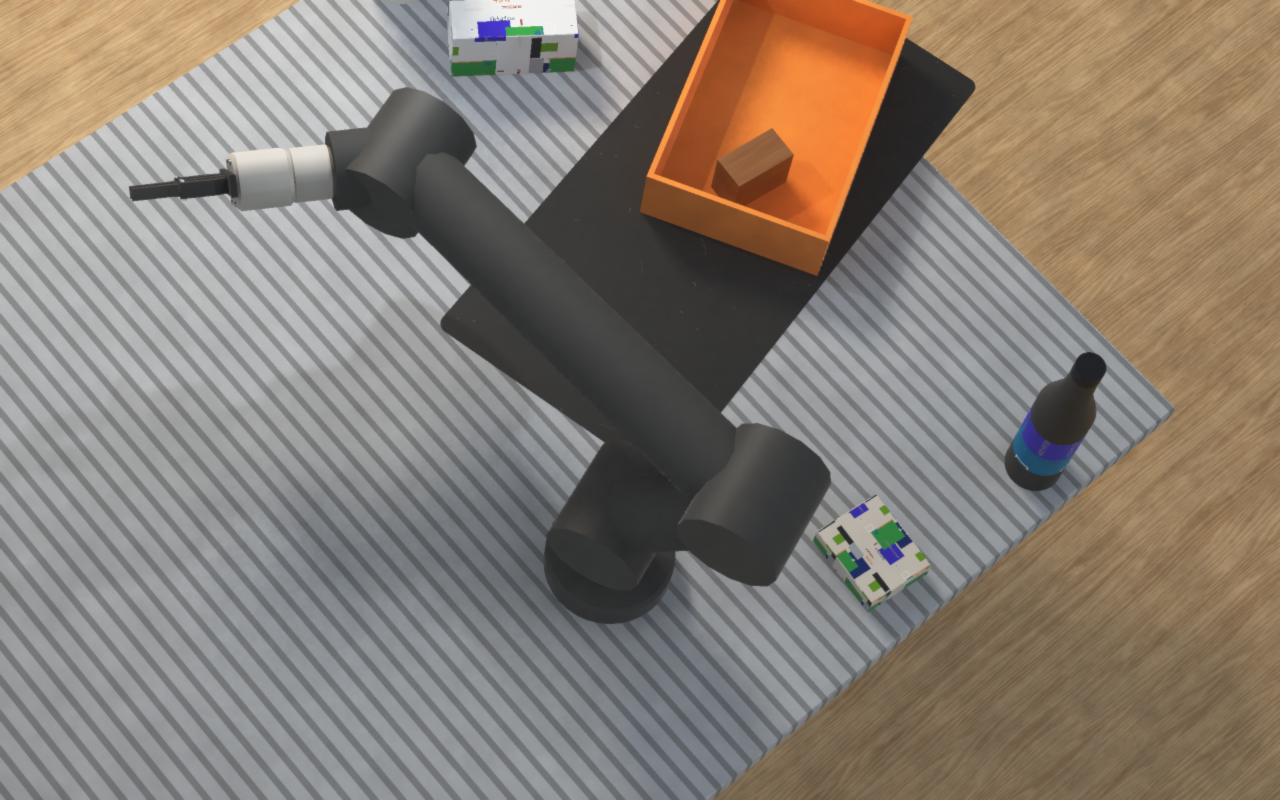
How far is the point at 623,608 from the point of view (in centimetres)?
239.0

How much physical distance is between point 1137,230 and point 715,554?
4.931 ft

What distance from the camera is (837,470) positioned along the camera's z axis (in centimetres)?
251.2

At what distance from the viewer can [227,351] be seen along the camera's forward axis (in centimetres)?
250.5

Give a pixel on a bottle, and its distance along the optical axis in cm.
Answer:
[1055,426], 239.4 cm

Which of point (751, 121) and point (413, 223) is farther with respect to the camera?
point (751, 121)

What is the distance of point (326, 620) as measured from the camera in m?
2.393

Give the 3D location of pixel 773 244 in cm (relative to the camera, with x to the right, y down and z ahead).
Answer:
(14.0, -16.3, 258.1)

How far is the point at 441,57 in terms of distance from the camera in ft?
8.785

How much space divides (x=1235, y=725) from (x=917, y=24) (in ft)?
3.633

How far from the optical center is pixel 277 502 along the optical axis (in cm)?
244.0

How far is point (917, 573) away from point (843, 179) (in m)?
0.464

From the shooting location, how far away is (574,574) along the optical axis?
2400 mm

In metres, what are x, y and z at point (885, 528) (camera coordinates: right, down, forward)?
(0.245, 0.128, 2.462)

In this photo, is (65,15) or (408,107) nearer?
(408,107)

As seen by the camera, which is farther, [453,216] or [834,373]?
[834,373]

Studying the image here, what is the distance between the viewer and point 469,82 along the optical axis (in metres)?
2.667

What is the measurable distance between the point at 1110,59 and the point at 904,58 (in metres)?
0.941

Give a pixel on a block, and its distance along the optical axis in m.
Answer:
(752, 169), 2.584 m
